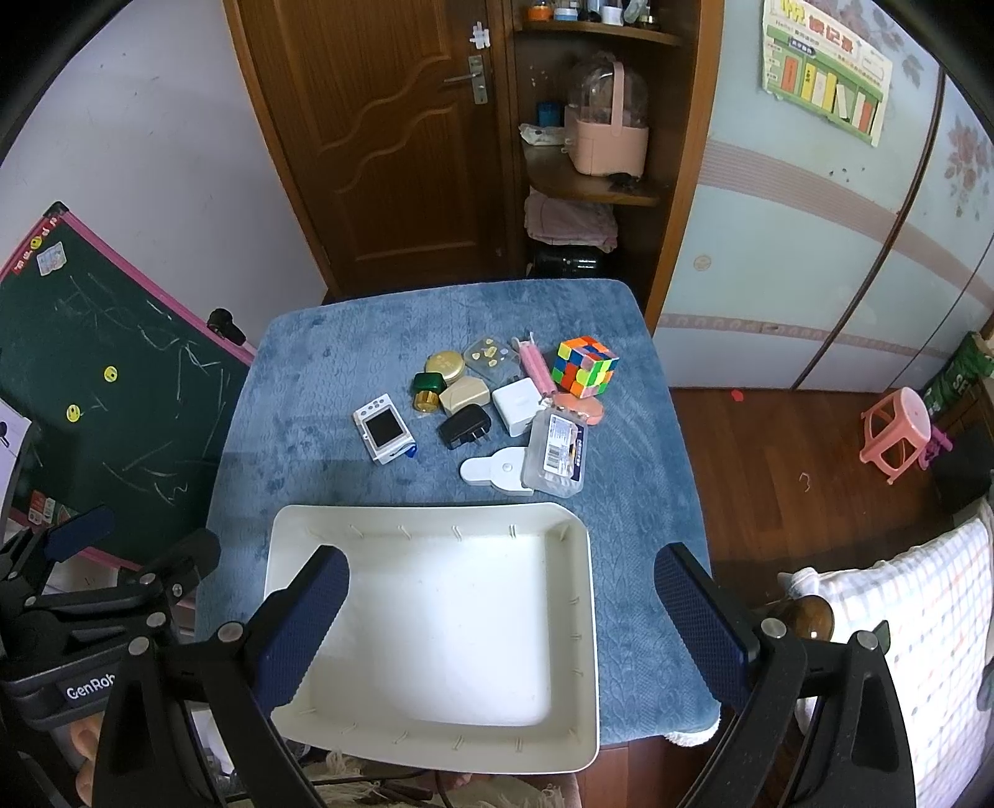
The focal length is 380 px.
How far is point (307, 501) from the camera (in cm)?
44.3
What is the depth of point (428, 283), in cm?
161.5
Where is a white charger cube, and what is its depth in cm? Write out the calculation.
Position in the image: (519, 402)
Edges: (500, 416), (541, 396)
Apparent span = sqrt((541 - 500)^2 + (416 - 396)^2) = 46 px
Real span: about 5.5 cm
Depth = focal length * real span / apparent span = 380 * 5.5 / 46 = 45.4 cm
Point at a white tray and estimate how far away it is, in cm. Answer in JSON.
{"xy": [457, 657], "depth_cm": 35.0}
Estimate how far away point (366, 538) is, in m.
0.416
